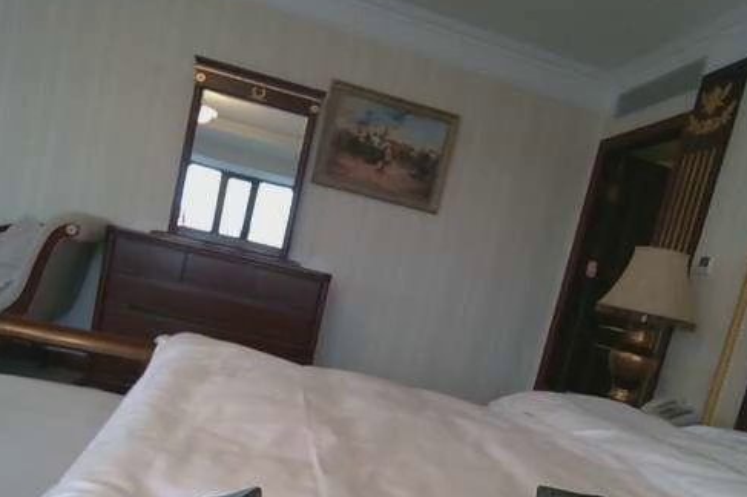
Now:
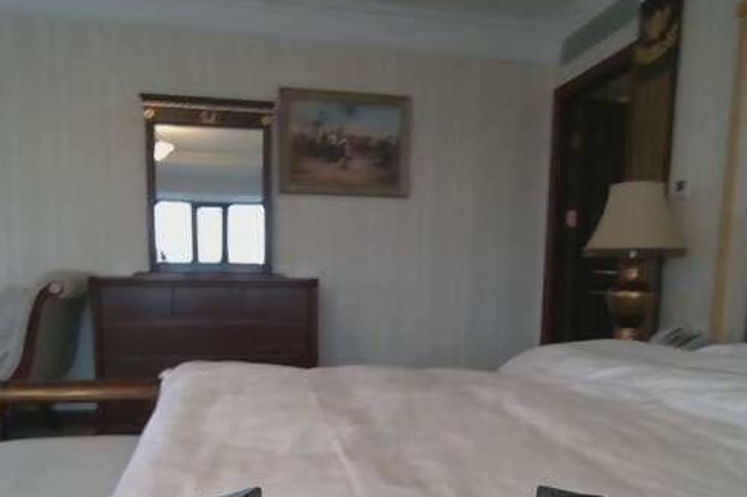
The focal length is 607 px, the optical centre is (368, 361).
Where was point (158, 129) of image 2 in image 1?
[206, 94]
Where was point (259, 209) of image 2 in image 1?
[289, 193]
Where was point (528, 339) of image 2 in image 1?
[523, 379]
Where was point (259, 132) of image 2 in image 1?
[305, 119]
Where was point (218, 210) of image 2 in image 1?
[248, 186]
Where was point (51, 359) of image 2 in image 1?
[52, 298]
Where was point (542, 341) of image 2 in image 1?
[537, 384]
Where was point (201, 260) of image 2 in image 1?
[221, 231]
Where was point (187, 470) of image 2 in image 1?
[161, 448]
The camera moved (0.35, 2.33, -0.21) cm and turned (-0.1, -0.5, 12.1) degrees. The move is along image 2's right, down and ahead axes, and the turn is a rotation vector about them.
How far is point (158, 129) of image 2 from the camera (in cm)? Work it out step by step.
Match in image 1: (206, 94)
Lens distortion: small
Corrected for the turn = (206, 94) rotated by (0.1, 0.5, -12.1) degrees = (159, 133)
Shift in y = 133 - 129 = 4 px, too small to triangulate
Estimated depth ≈ 339.6 cm
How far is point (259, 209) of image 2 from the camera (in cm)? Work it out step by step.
Match in image 1: (289, 193)
Lens distortion: small
Corrected for the turn = (289, 193) rotated by (0.1, 0.5, -12.1) degrees = (261, 212)
Shift in y = 212 - 209 = 3 px, too small to triangulate
Estimated depth ≈ 358.5 cm
